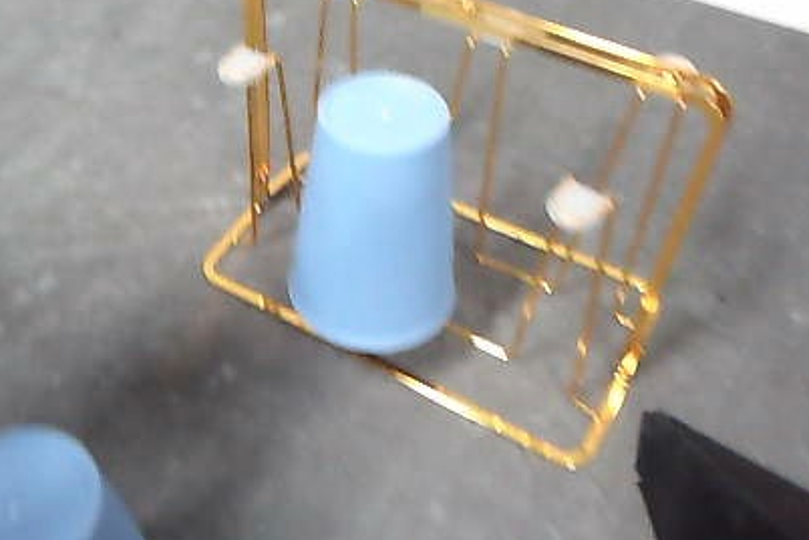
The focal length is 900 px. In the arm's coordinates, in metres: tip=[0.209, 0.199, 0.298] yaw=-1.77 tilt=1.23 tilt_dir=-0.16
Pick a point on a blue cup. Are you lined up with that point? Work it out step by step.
Blue cup: pixel (373, 285)
Going straight down, the gripper lands: below the image
Error right in the image ≈ 0.016 m
Error up in the image ≈ 0.217 m
Image right, in the arm's axes = (cos(yaw), sin(yaw)) = (cos(-1.77), sin(-1.77)) = (-0.198, -0.980)
Image up, in the arm's axes = (-sin(yaw), cos(yaw)) = (0.980, -0.198)
Move = error right × image right + error up × image up = 0.016 × (-0.198, -0.980) + 0.217 × (0.980, -0.198) = (0.209, -0.059) m
Goal = tip + move = (0.209, 0.199) + (0.209, -0.059) = (0.418, 0.140) m
Length of the move = √(0.209² + (-0.059)²) = 0.217 m
Lined up (within 0.02 m)? 0.217 ≥ 0.02, so no
